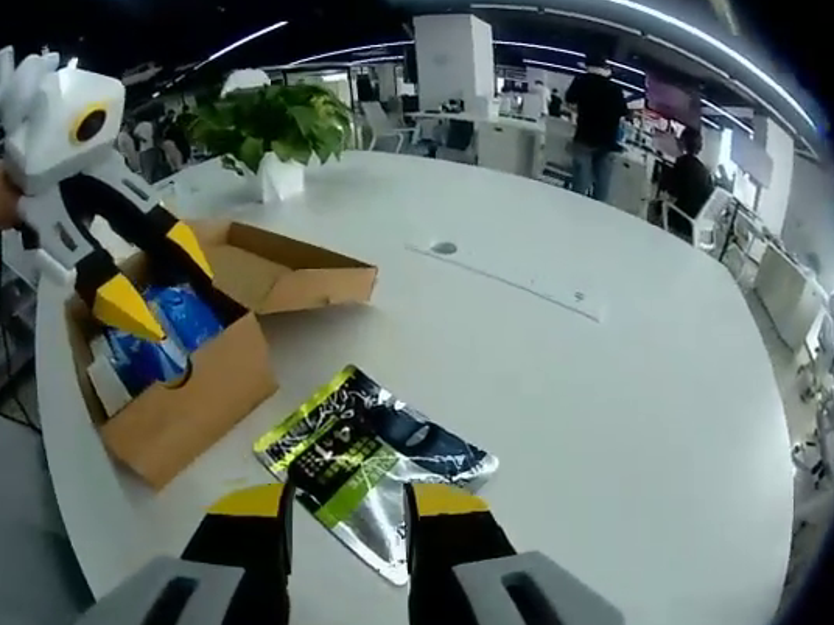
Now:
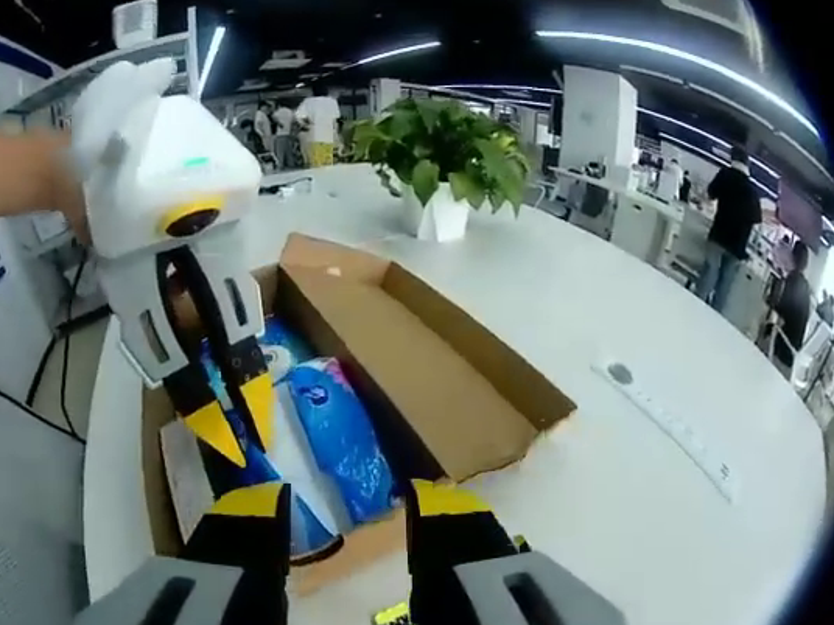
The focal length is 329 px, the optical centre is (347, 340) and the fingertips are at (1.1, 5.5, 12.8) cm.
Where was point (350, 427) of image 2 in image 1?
[200, 316]
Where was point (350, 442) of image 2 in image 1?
[201, 325]
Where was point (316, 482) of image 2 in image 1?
[181, 350]
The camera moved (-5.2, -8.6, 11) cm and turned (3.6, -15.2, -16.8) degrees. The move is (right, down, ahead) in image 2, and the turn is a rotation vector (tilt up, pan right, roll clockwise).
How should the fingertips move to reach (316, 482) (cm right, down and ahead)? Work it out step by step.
In image 1: (181, 350)
Lens distortion: too large to triangulate
Estimated depth ≈ 17.7 cm
Right of the camera ≈ -1.8 cm
Down from the camera ≈ 8.3 cm
From the fingertips = (right, down, depth) - fingertips = (-1.8, 8.3, 17.7) - (1.1, 5.5, 12.8) = (-2.9, 2.8, 4.9) cm
Between the fingers? no
